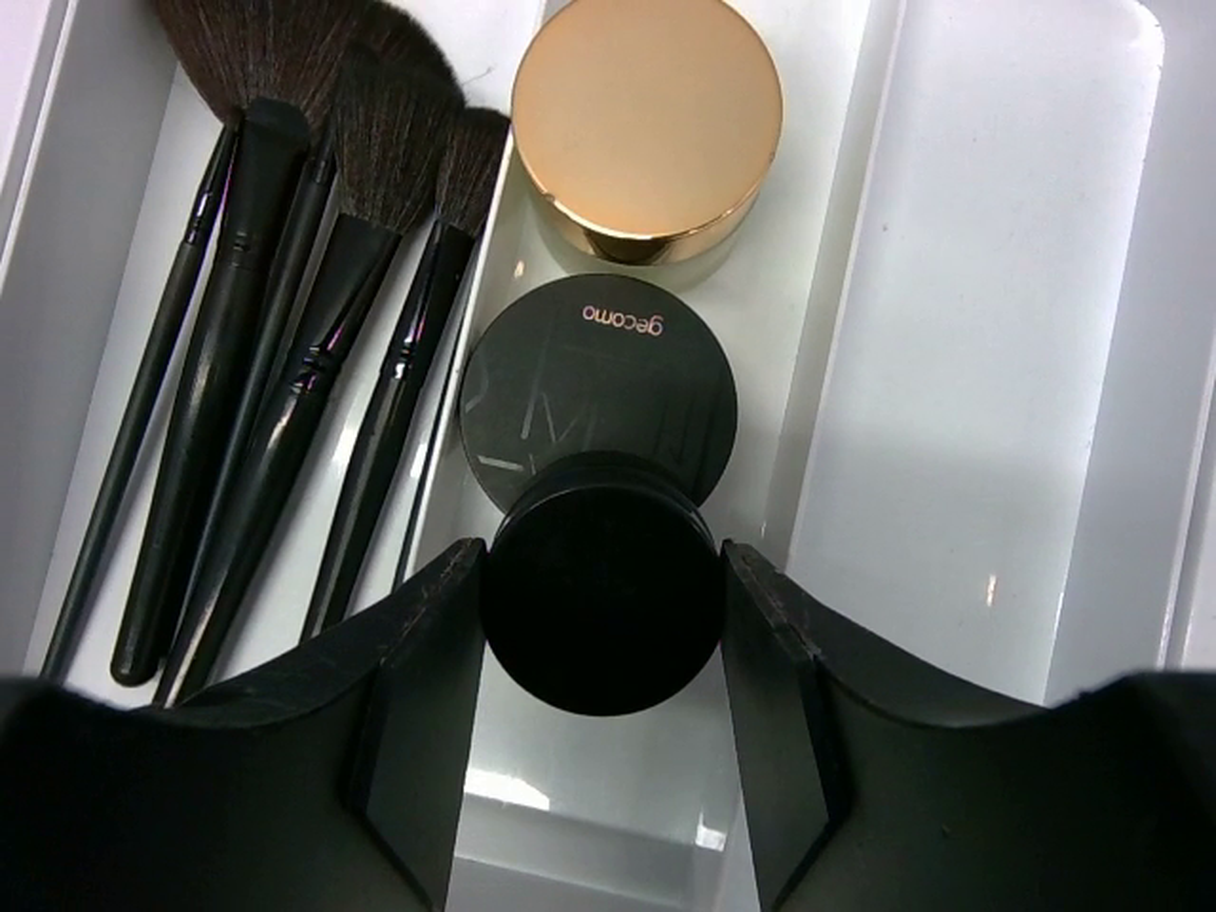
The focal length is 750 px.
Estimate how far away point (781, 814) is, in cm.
9.2
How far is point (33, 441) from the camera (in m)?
0.18
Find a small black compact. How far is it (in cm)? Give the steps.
Pixel: (599, 637)
Opposite edges: (600, 483), (600, 715)
Size in pixels = 715 - 483 = 232 px
Physical size ~ 4.4 cm
Depth = focal length * physical size / size in pixels = 750 * 4.4 / 232 = 14.2 cm
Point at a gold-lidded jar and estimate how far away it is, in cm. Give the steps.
Pixel: (646, 124)
Opposite edges: (513, 133), (779, 133)
Size in pixels = 779 - 513 = 266 px
Physical size ~ 5.5 cm
Depth = focal length * physical size / size in pixels = 750 * 5.5 / 266 = 15.5 cm
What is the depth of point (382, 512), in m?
0.19
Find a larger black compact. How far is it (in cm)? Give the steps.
Pixel: (599, 390)
Opposite edges: (459, 395), (735, 387)
Size in pixels = sqrt((735 - 459)**2 + (395 - 387)**2) = 276 px
Physical size ~ 6.0 cm
Depth = focal length * physical size / size in pixels = 750 * 6.0 / 276 = 16.3 cm
